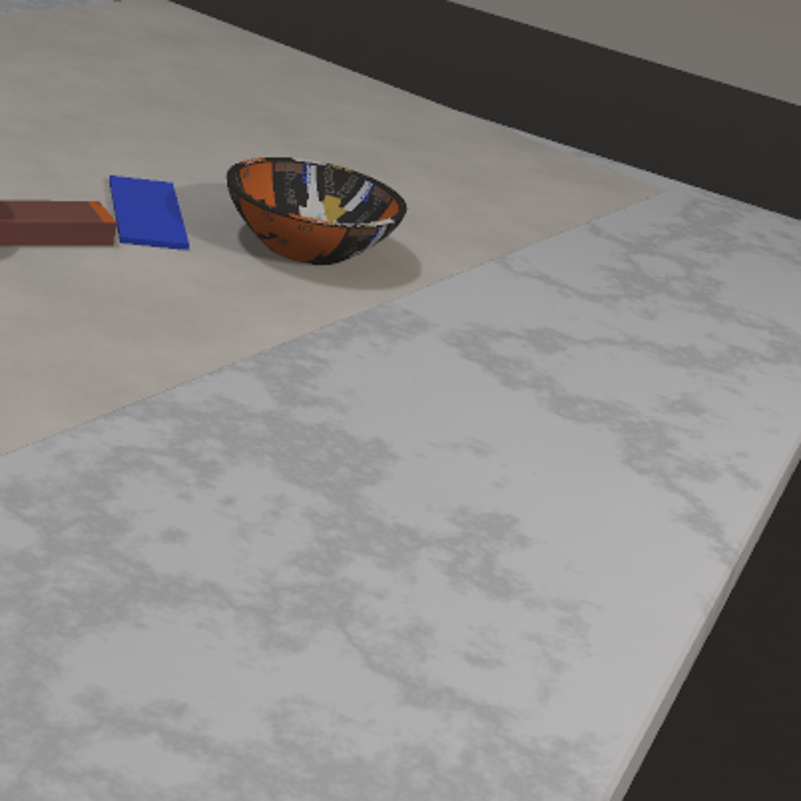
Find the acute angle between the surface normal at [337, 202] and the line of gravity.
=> ~51 deg
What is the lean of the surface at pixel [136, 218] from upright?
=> ~90 deg
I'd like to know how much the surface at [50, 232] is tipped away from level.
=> ~89 deg
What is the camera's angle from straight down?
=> ~65 deg
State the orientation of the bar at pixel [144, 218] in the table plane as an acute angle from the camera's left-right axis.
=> ~77 deg
